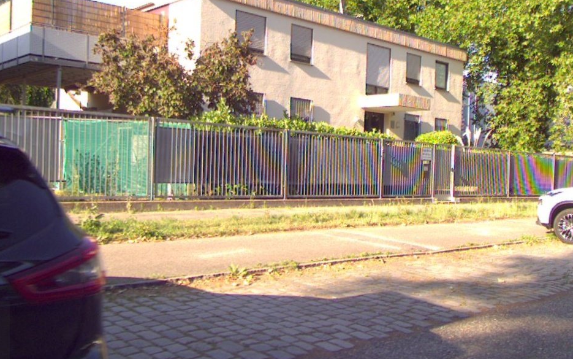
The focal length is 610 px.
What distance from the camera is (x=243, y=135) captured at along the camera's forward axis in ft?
51.7

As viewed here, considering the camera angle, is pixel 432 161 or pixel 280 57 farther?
pixel 280 57

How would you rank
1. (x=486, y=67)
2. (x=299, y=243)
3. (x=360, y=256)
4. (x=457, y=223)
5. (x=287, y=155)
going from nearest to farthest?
(x=360, y=256), (x=299, y=243), (x=457, y=223), (x=287, y=155), (x=486, y=67)

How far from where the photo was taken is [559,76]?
1133 inches

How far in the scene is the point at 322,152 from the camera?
58.0 feet

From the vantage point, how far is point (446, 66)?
31.0 meters

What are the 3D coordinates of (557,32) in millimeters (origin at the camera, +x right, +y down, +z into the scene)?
(13092, -6863, 30201)

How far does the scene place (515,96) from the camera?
109 feet

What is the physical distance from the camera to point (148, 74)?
16.0m

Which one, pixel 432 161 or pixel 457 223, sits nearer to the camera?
pixel 457 223

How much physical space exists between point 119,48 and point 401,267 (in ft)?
37.0

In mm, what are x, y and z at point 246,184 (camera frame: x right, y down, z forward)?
(-1058, 122, 15836)

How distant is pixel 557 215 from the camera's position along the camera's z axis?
13331 mm

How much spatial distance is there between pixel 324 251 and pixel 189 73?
1022 cm

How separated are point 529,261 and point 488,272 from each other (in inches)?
64.1

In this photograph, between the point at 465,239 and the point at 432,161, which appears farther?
the point at 432,161

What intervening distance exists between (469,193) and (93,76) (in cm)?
1426

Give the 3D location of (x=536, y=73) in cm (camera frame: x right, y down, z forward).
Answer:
(1334, -542, 3325)

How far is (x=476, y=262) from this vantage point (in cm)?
957

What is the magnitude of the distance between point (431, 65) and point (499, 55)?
5.21 metres

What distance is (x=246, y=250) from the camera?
884 cm

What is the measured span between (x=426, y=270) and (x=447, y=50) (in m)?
23.8

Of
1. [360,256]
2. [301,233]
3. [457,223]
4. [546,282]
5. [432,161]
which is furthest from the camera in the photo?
[432,161]
